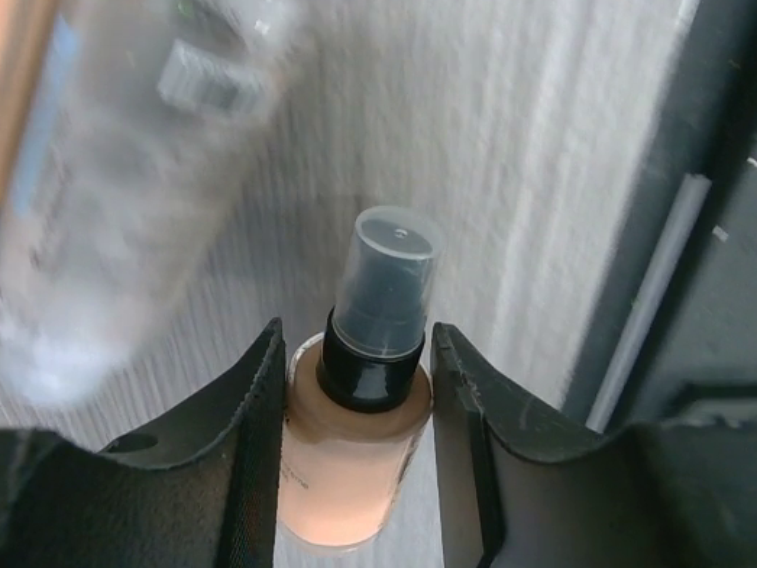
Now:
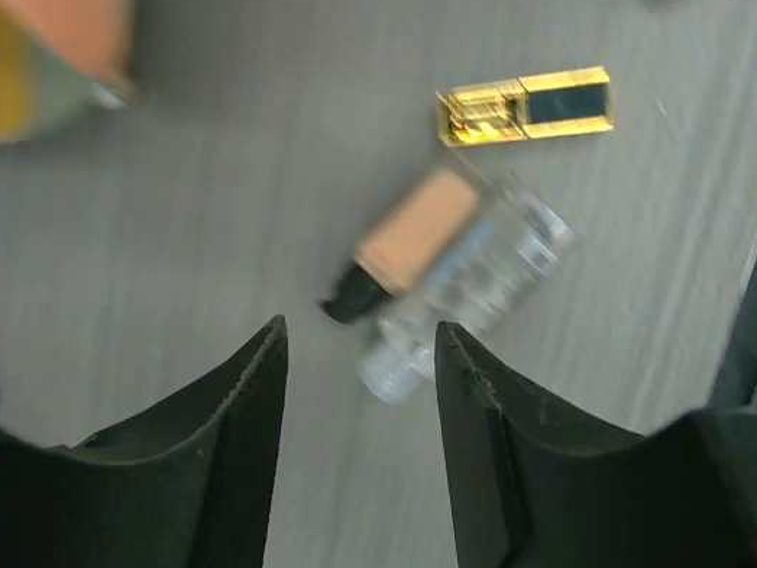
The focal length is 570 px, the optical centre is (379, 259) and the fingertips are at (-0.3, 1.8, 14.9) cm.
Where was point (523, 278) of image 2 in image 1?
[195, 144]
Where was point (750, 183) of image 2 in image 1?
out of view
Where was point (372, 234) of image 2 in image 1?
out of view
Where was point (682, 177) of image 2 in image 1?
out of view
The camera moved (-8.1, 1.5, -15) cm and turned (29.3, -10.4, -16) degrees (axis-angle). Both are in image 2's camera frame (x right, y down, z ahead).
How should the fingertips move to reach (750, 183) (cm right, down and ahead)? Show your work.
Match in image 1: out of view, so can't triangulate
Estimated depth ≈ 25.7 cm
Right of the camera ≈ 17.0 cm
Down from the camera ≈ -3.5 cm
From the fingertips = (right, down, depth) − fingertips = (17.0, -3.5, 25.7) − (-0.3, 1.8, 14.9) = (17.3, -5.3, 10.8) cm
If I closed now, would that point be between the fingertips? no
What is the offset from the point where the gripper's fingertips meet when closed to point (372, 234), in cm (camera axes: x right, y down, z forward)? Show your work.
Match in image 1: out of view, so can't triangulate
Estimated depth ≈ 26.2 cm
Right of the camera = (x − centre x) × depth / focal length = (372 − 379) × 26.2 / 570 = -0.3 cm
Down from the camera = (y − centre y) × depth / focal length = (234 − 259) × 26.2 / 570 = -1.1 cm
From the fingertips = (right, down, depth) − fingertips = (-0.3, -1.1, 26.2) − (-0.3, 1.8, 14.9) = (0.0, -2.9, 11.3) cm
If I closed now, would that point be between the fingertips? no
